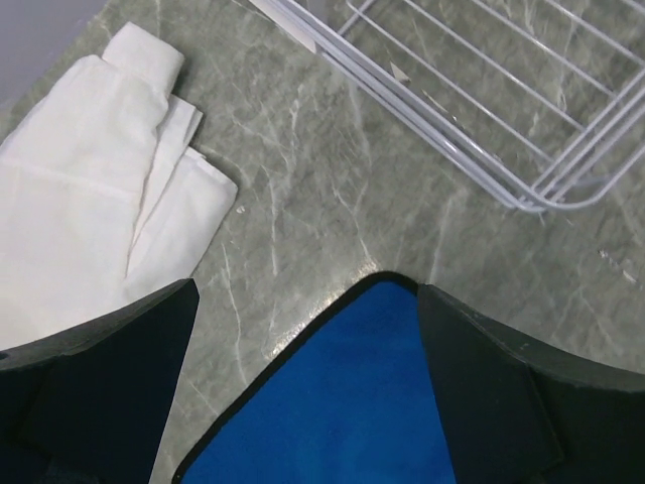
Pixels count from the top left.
**Question:** Going by the image alone, is the white cloth at x=91, y=180 on the right or the left of the dish rack at x=525, y=91?
**Answer:** left

**Question:** In the image, to move the white cloth at x=91, y=180 to the dish rack at x=525, y=91, is the direction down or up?
**Answer:** up

